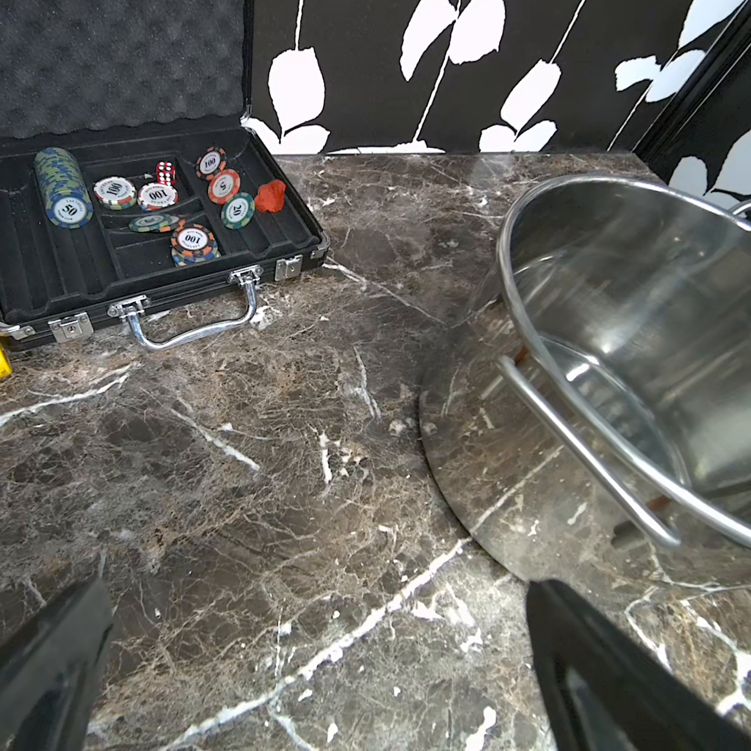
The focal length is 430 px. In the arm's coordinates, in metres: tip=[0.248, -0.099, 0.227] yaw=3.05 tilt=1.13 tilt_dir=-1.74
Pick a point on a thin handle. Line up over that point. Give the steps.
Thin handle: pixel (663, 535)
Going straight down, the gripper lands at: (257, 667)
Offset right in the picture ≈ 0.168 m
Offset up in the picture ≈ 0.039 m
Picture right, in the arm's axes = (cos(yaw), sin(yaw)) = (cos(3.05), sin(3.05)) = (-0.996, 0.091)
Picture up, in the arm's axes = (-sin(yaw), cos(yaw)) = (-0.091, -0.996)
Move = offset right × picture right + offset up × picture up = 0.168 × (-0.996, 0.091) + 0.039 × (-0.091, -0.996) = (-0.171, -0.024) m
Goal = tip + move = (0.248, -0.099) + (-0.171, -0.024) = (0.077, -0.123) m
Length of the move = √((-0.171)² + (-0.024)²) = 0.173 m
Lined up to begin with (within 0.02 m)? 0.173 ≥ 0.02, so no
